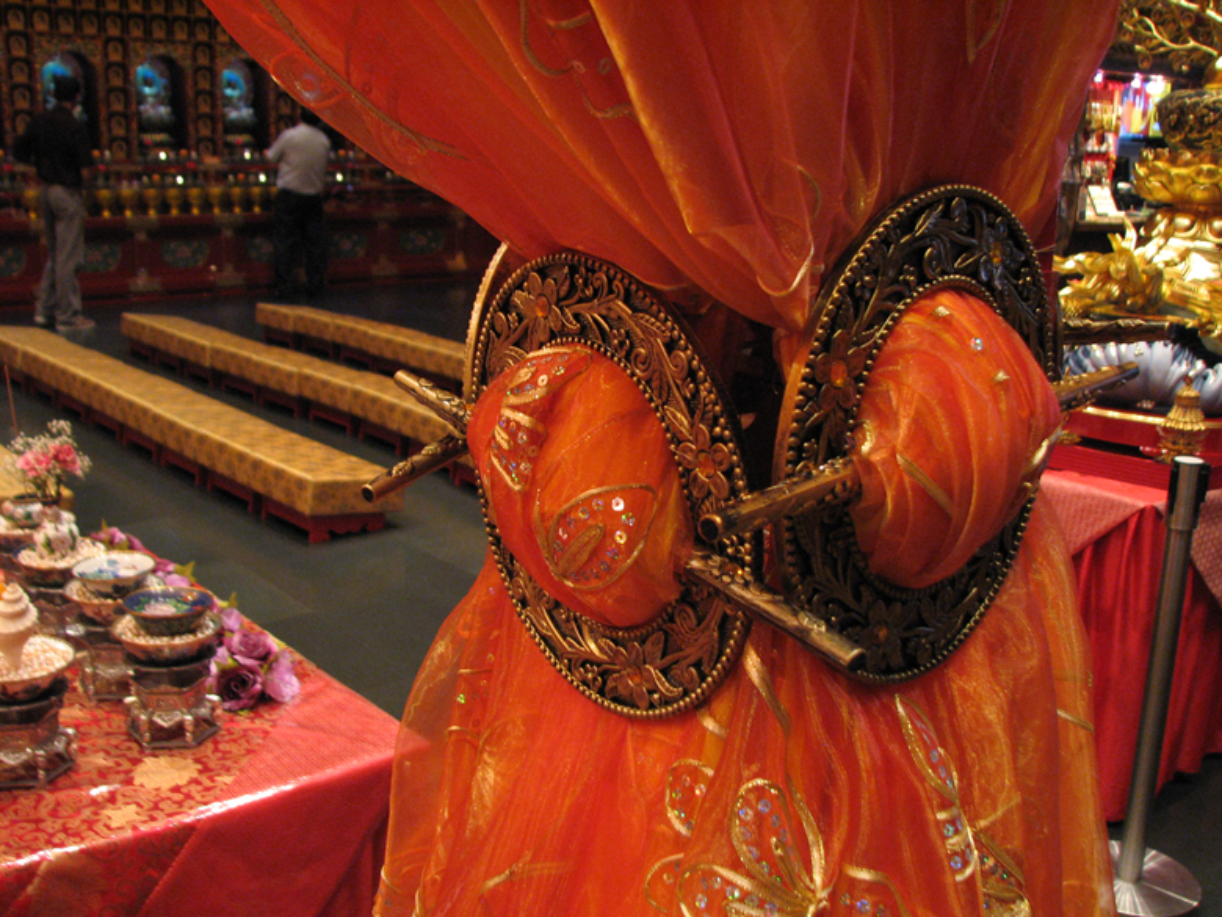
The metal stanchion post is how far from the camera (meters)?
Approximately 3.62 m.
longest dimension the metal stanchion post
Answer in meters.
Approximately 0.99 m.
